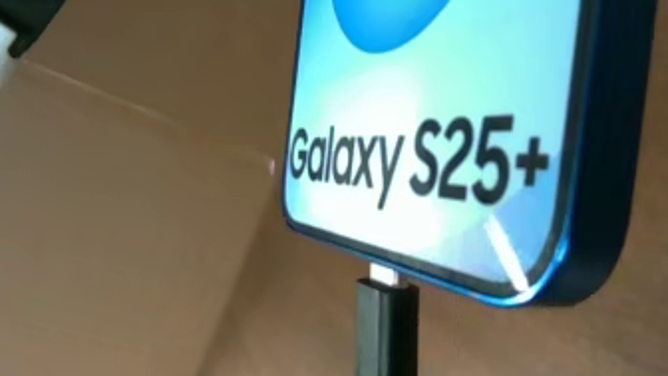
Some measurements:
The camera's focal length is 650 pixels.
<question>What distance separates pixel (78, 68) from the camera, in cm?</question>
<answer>I'd say 83.8 centimetres.</answer>
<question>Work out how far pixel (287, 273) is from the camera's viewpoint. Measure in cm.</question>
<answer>81.0 centimetres.</answer>
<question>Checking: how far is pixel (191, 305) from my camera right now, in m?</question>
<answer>Close to 0.945 metres.</answer>
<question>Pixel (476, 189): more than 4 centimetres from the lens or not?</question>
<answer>yep</answer>
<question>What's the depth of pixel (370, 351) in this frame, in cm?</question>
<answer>Maybe 9.0 centimetres.</answer>
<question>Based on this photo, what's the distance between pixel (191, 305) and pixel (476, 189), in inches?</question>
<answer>Somewhere around 36.2 inches.</answer>
